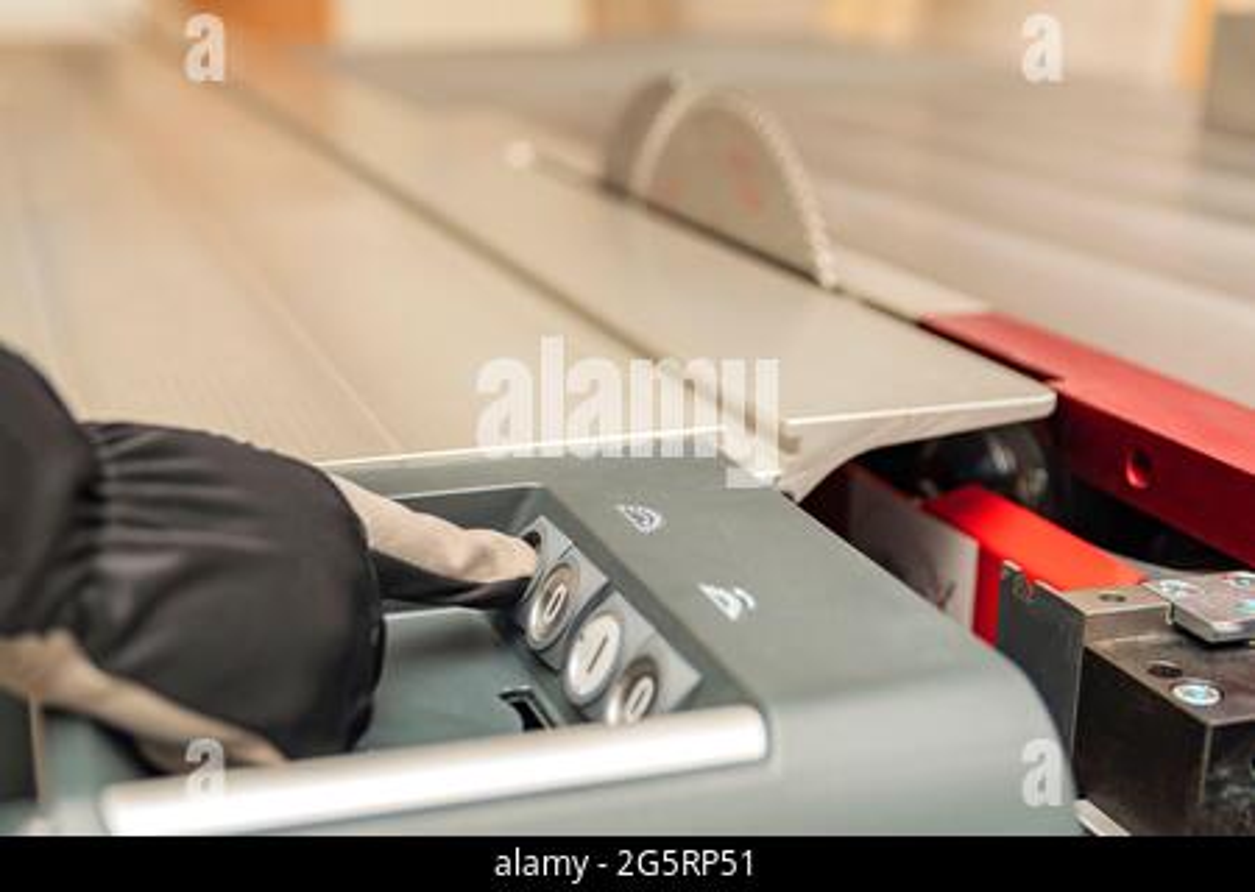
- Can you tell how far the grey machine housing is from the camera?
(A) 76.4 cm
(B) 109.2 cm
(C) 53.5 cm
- A
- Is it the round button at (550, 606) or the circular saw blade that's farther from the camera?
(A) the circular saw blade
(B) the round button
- A
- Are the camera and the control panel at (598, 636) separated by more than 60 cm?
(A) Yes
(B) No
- A
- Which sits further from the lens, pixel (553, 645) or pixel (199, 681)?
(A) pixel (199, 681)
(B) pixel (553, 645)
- B
